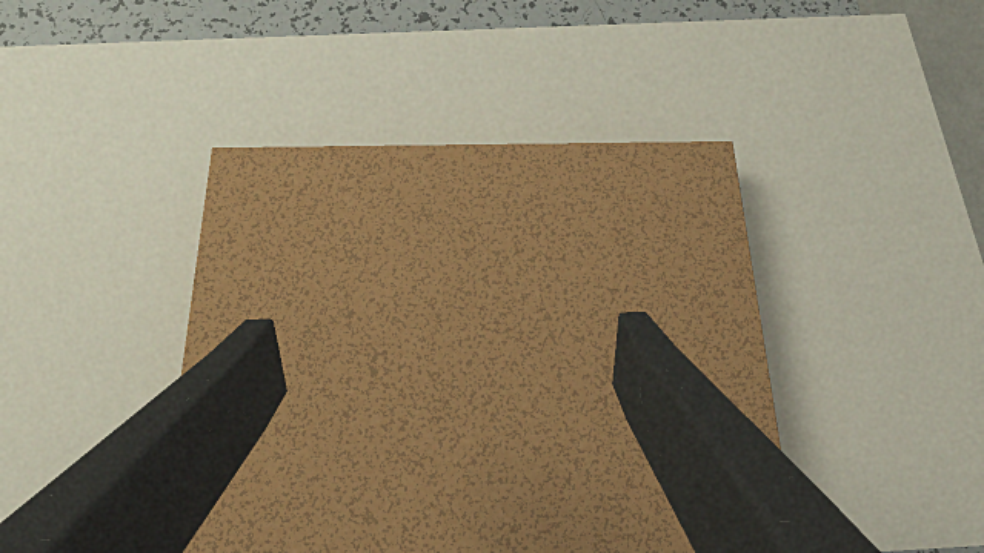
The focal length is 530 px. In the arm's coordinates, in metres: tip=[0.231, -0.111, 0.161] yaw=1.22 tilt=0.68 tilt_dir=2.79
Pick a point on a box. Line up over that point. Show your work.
Box: at (468, 338)
Where the gripper would land if lowered straight down: (462, 379)
Gap right in the image ~ 0.002 m
Gap up in the image ~ 0.018 m
Image right, in the arm's axes = (cos(yaw), sin(yaw)) = (cos(1.22), sin(1.22)) = (0.344, 0.939)
Image up, in the arm's axes = (-sin(yaw), cos(yaw)) = (-0.939, 0.344)
Move = gap right * image right + gap up * image up = 0.002 * (0.344, 0.939) + 0.018 * (-0.939, 0.344) = (-0.016, 0.008) m
Target = tip + move = (0.231, -0.111) + (-0.016, 0.008) = (0.215, -0.103) m
Distance to move = sqrt((-0.016)**2 + 0.008**2) = 0.018 m
Lined up before moving (within 0.02 m)? 0.018 < 0.02, so yes
